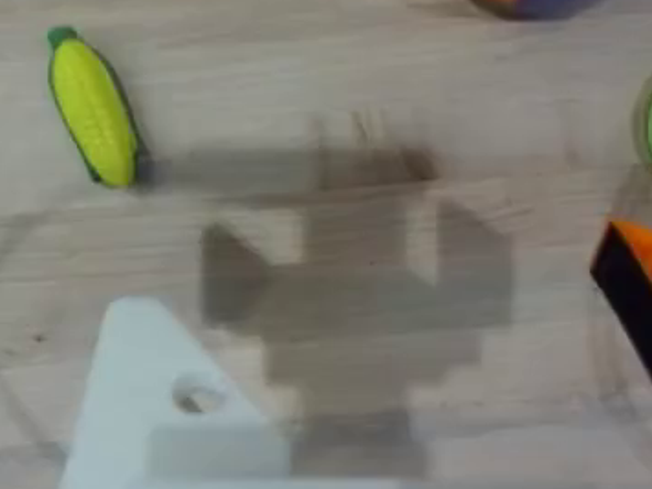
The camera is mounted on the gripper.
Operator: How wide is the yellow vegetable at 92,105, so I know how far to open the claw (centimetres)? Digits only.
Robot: 3.6
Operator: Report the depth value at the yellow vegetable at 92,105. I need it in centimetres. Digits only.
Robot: 37.7
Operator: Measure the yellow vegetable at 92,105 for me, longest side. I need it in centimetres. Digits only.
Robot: 10.2
